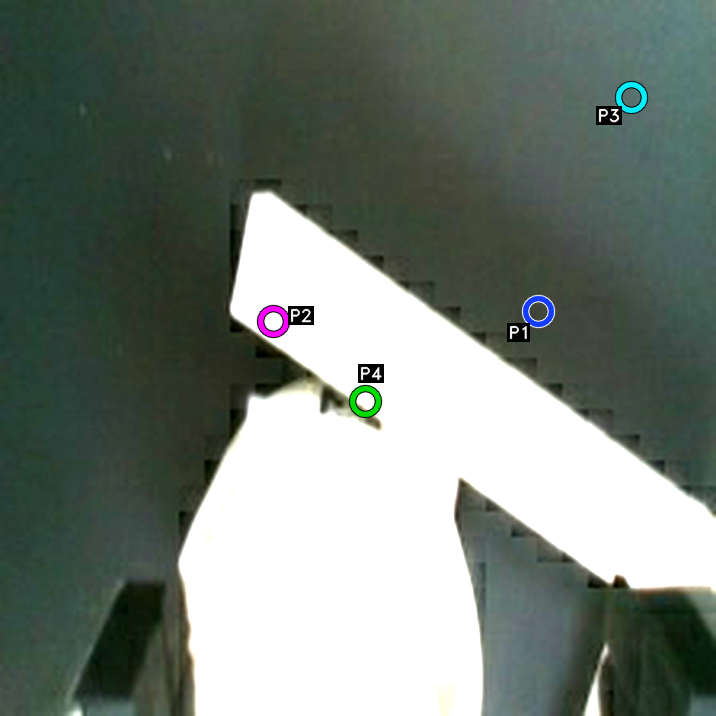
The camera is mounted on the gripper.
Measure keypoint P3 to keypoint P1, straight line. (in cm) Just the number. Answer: 5.1
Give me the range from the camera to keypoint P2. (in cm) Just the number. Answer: 15.0
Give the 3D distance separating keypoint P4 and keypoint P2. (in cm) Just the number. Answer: 3.1
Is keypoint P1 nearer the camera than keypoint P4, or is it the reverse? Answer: keypoint P4
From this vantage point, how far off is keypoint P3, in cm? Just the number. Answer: 17.6
